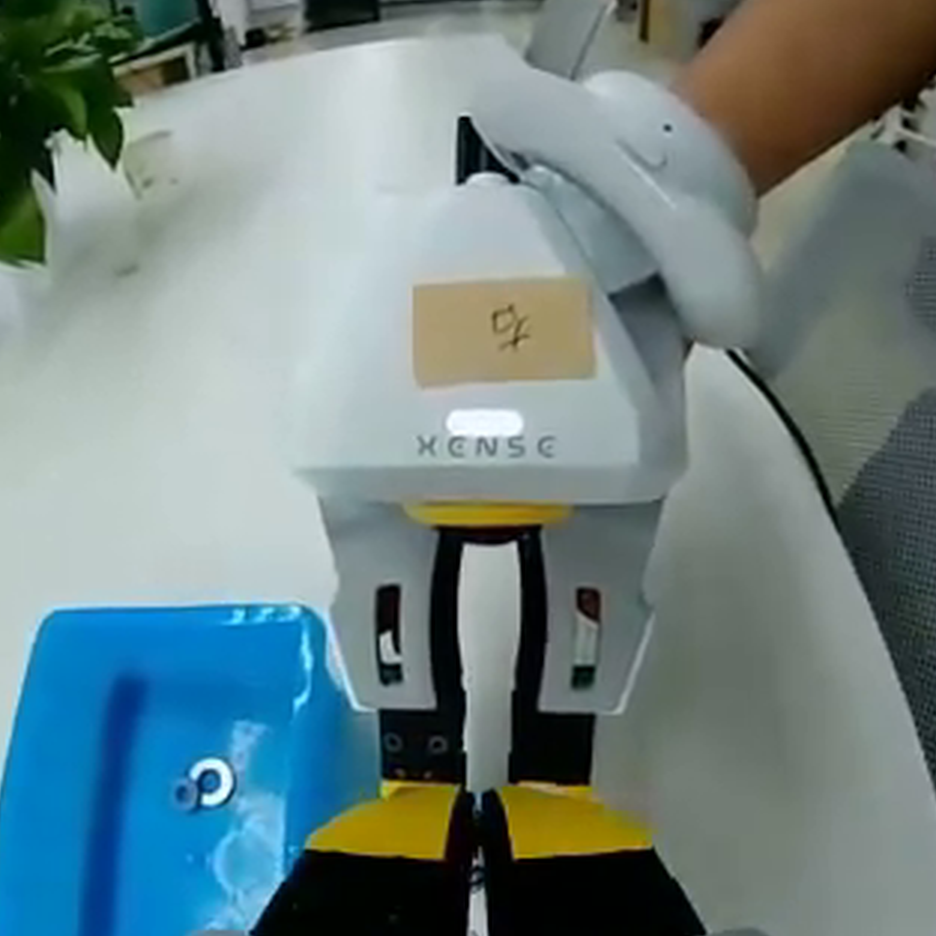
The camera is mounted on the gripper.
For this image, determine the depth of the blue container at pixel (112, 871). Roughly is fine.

19 cm.

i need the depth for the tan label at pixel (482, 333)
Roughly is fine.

9 cm.

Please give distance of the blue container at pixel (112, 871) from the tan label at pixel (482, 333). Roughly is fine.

24 cm.

